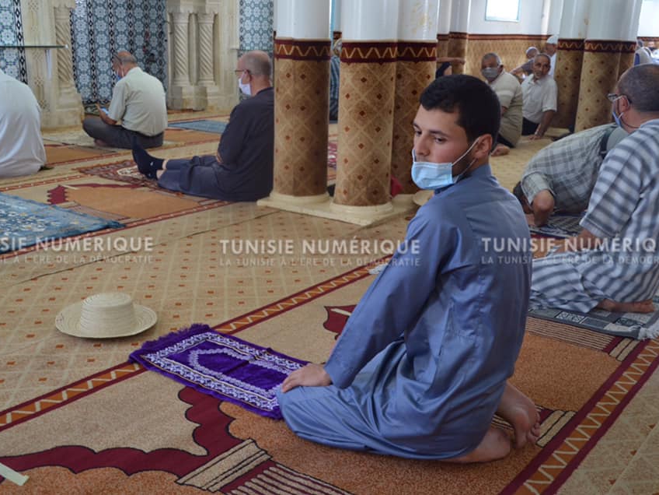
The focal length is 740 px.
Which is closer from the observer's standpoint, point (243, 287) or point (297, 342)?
point (297, 342)

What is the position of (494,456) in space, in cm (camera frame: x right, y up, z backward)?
(42, -54, -192)

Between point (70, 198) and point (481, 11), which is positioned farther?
point (481, 11)

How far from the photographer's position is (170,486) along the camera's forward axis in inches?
70.1

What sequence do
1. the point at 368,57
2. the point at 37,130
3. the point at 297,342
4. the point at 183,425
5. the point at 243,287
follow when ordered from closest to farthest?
1. the point at 183,425
2. the point at 297,342
3. the point at 243,287
4. the point at 368,57
5. the point at 37,130

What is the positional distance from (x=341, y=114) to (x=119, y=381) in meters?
2.43

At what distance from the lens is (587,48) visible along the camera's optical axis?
721 centimetres

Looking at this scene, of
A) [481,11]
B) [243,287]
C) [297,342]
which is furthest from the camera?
[481,11]

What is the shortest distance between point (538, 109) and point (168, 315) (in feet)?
20.2

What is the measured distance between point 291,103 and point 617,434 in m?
2.93

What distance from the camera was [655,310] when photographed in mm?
3038

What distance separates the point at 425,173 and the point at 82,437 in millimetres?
1139

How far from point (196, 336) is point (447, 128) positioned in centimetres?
133

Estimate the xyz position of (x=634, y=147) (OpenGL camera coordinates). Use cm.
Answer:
(113, 37, -278)

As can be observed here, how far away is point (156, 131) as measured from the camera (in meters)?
6.36

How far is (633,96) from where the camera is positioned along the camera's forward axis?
283 cm

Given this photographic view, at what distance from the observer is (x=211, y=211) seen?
4524 millimetres

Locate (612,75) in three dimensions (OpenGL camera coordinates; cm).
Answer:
(268, 163, -710)

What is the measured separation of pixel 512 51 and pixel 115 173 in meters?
9.18

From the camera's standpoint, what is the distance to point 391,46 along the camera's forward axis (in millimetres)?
4174

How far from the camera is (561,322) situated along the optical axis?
290 centimetres

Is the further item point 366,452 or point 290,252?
point 290,252

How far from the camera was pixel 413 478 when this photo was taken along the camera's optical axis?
1847mm
